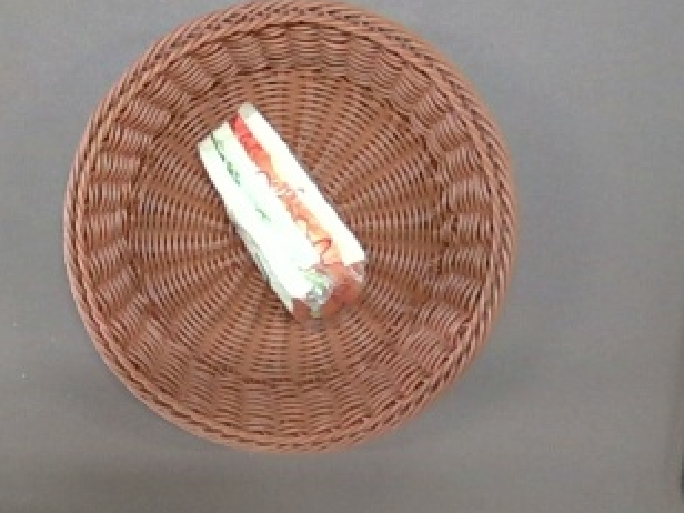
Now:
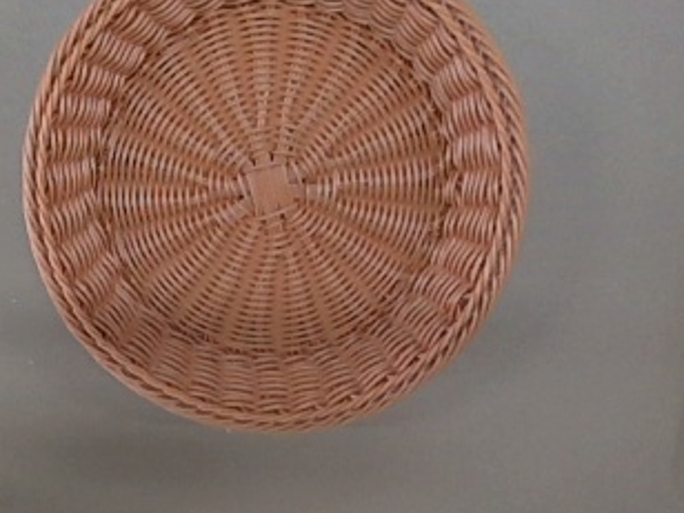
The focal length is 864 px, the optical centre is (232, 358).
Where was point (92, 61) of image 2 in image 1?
[124, 123]
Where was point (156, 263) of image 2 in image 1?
[182, 302]
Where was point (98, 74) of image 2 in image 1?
[130, 135]
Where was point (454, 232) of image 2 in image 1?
[452, 268]
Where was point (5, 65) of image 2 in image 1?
[45, 128]
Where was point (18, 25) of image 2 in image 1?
[56, 93]
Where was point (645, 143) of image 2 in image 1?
[622, 184]
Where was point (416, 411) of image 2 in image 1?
[423, 433]
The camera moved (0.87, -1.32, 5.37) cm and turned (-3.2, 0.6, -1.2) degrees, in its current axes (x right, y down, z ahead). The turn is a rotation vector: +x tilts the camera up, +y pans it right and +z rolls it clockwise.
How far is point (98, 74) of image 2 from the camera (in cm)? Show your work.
Match in image 1: (130, 135)
Lens distortion: small
With the camera's turn undone = (130, 135) rotated by (3.2, -0.6, 1.2) degrees = (124, 80)
Parallax in x = 124 − 98 = 26 px
Pixels from centre = 124 − 232 = -108 px
Depth = (focal length × move right − pixels from centre × move ahead) / parallax = (864 × 0.87 − (-108) × 5.37) / 26 = (751.68 − (-579.96)) / 26 = 1331.64 / 26 = 51.2 cm
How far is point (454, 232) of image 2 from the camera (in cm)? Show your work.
Match in image 1: (452, 268)
Lens distortion: small
With the camera's turn undone = (452, 268) rotated by (3.2, -0.6, 1.2) degrees = (446, 224)
Parallax in x = 446 − 454 = -8 px, too small to triangulate
Estimated depth ≈ 53.1 cm
